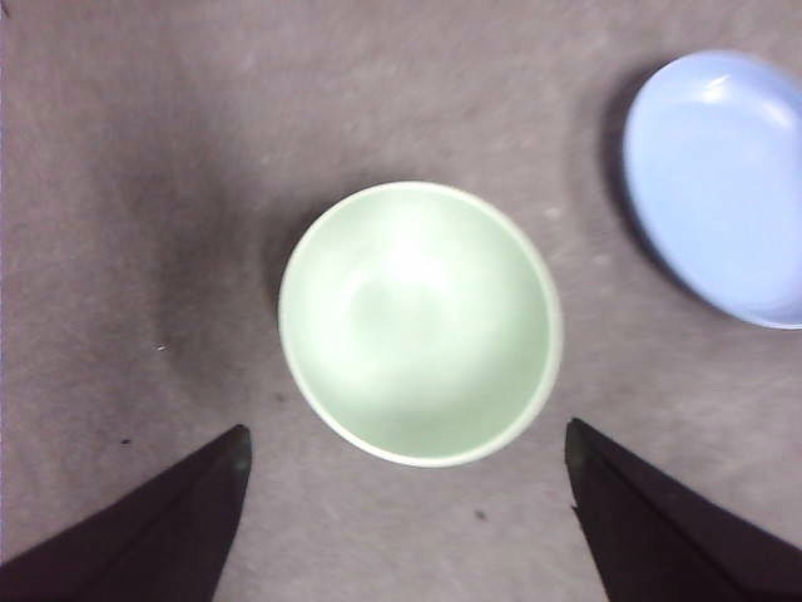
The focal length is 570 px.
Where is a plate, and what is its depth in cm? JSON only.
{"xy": [728, 177], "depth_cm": 40.3}
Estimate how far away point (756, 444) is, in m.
0.362
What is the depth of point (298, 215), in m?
0.324
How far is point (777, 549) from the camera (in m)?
0.074
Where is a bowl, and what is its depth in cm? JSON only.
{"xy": [420, 319], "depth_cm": 32.2}
